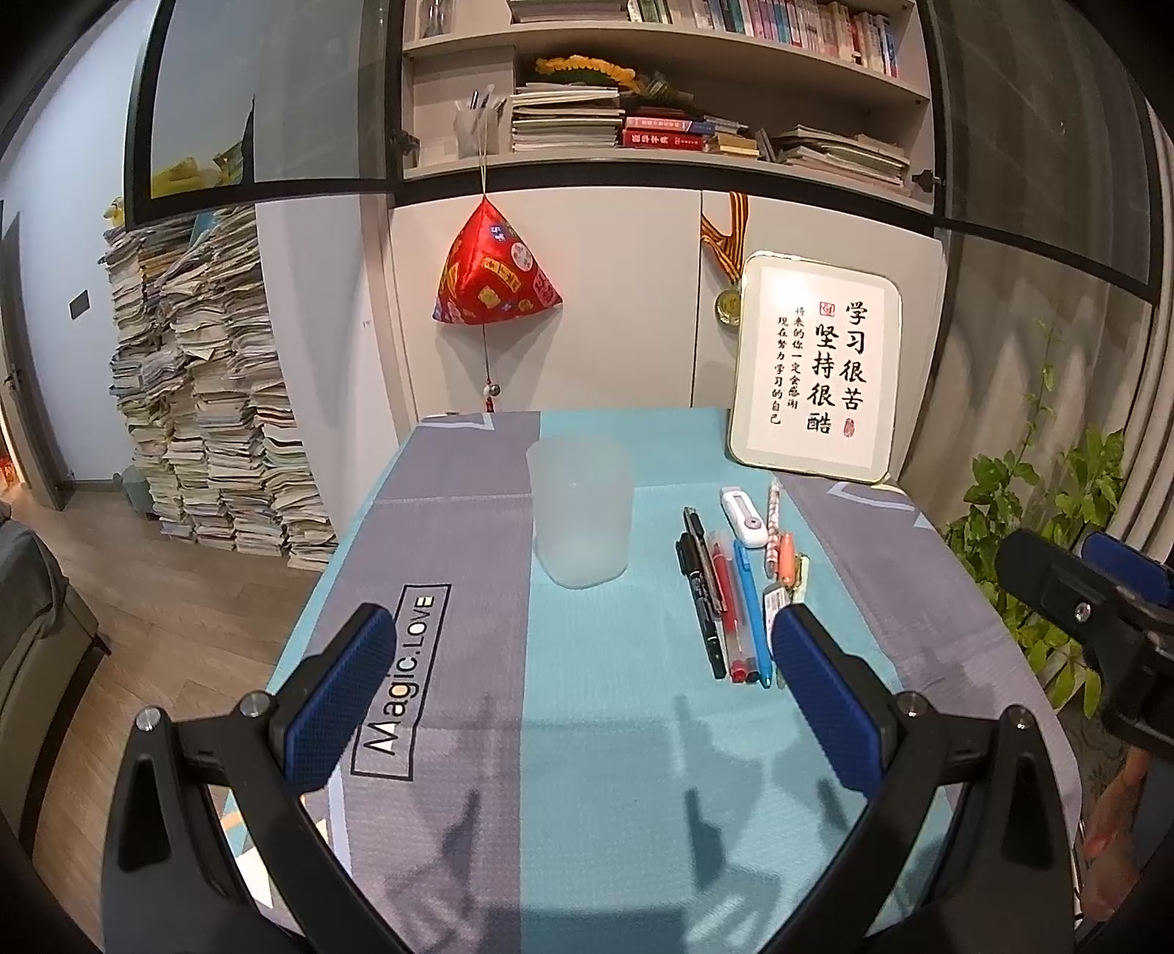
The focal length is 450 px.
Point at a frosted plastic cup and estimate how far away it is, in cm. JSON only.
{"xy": [580, 511], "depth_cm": 29.4}
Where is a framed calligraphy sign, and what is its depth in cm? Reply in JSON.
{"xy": [815, 378], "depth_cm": 43.9}
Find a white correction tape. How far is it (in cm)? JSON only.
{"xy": [742, 517], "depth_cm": 37.7}
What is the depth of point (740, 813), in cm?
18.1
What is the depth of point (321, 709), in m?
0.07
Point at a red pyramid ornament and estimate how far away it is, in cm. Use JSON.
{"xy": [493, 271], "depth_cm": 55.5}
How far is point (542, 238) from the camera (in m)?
0.65
